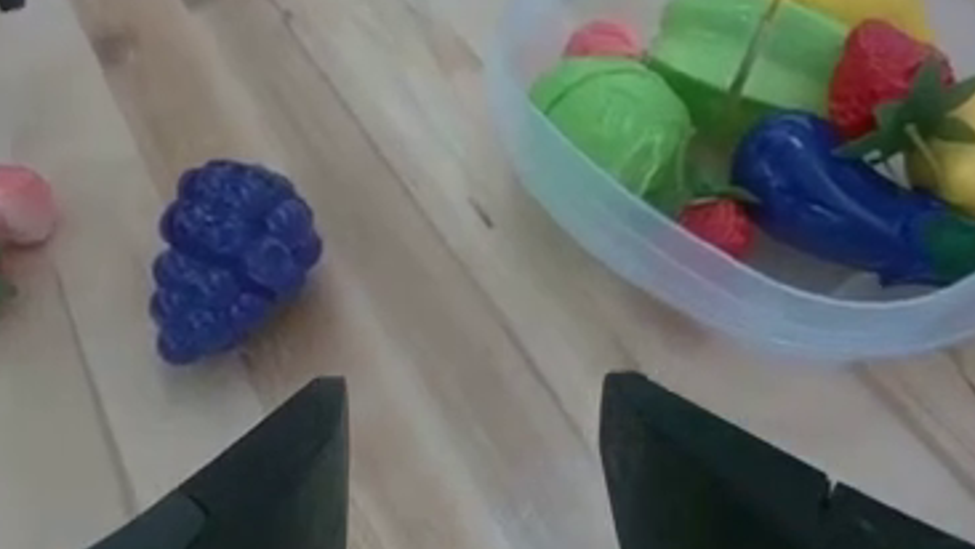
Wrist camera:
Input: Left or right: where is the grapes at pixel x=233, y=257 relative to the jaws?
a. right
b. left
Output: b.
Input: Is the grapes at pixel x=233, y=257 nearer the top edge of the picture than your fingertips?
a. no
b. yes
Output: b.
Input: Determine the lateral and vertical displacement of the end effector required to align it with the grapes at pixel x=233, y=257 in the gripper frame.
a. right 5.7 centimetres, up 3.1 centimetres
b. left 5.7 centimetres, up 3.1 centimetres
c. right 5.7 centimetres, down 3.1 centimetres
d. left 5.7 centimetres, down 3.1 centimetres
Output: d.
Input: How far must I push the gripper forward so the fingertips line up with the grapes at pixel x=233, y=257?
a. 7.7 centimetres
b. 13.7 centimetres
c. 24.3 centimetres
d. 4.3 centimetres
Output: b.
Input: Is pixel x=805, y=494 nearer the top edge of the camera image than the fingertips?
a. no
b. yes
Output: a.
